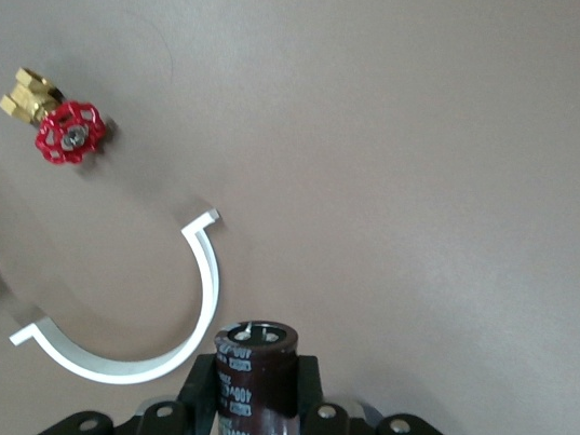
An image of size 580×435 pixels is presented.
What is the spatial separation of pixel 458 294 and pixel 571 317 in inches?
3.73

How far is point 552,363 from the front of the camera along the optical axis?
13.55 inches

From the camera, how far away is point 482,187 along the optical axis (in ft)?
1.076

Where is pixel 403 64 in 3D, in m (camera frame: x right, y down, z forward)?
(0.085, -0.114, 0.318)

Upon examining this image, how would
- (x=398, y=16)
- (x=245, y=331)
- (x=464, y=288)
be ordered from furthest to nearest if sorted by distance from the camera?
1. (x=464, y=288)
2. (x=398, y=16)
3. (x=245, y=331)

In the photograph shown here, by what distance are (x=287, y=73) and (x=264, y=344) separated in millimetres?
238

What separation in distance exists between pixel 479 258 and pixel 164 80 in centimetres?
28.4

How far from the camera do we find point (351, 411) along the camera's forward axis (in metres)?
0.349

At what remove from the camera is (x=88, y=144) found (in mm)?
315

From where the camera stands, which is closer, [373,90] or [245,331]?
[245,331]

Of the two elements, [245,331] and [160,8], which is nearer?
[245,331]

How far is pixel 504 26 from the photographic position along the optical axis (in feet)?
1.025

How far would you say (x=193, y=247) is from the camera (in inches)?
12.36

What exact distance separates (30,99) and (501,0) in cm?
35.1

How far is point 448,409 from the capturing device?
35.2 cm

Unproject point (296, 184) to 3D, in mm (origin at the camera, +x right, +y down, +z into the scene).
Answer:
(5, -26, 332)

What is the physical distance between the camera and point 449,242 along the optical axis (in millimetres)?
334

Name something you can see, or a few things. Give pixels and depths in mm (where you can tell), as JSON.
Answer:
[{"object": "white half-ring", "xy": [208, 304]}, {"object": "brown electrolytic capacitor", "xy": [255, 382], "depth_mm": 134}, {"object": "red-handled brass valve", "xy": [66, 134], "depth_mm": 292}]
